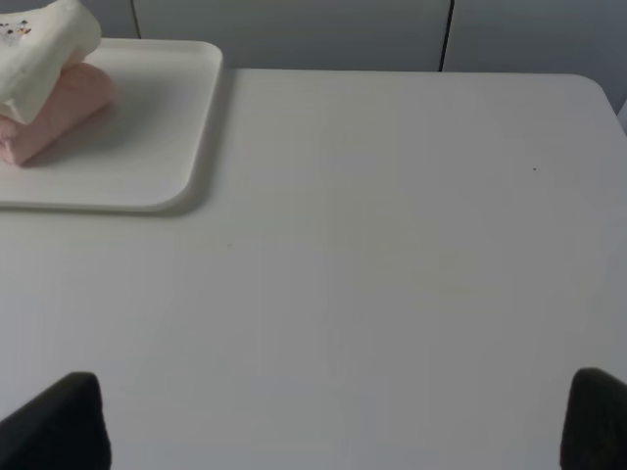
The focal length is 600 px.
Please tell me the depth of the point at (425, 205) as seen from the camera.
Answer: Approximately 0.47 m
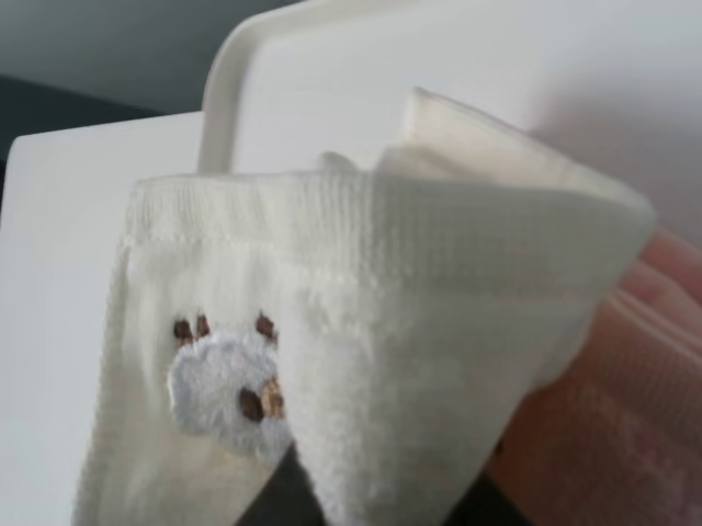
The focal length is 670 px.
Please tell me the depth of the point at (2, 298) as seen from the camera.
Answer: Approximately 0.52 m
